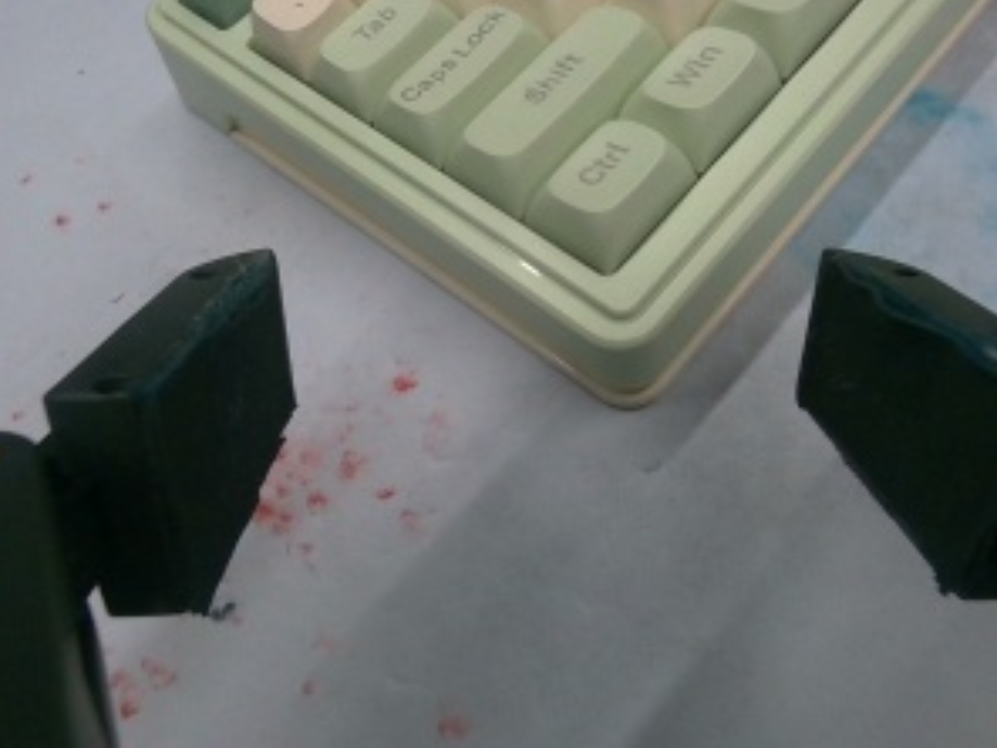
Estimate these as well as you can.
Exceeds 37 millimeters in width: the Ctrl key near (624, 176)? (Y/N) N
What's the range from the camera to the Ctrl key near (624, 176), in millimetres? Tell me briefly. Along the camera's viewing axis, the Ctrl key near (624, 176) is 110 millimeters out.
